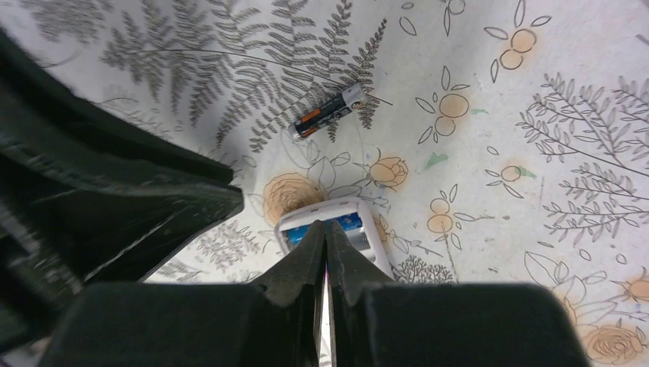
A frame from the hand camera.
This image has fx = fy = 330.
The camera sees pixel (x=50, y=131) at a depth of 3.7 in.
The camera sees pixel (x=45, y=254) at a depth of 4.1 in.
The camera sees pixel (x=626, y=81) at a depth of 5.3 in.
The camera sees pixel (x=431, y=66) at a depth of 5.9 in.
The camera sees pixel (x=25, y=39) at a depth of 7.6 in.
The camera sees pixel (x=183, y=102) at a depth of 7.2 in.
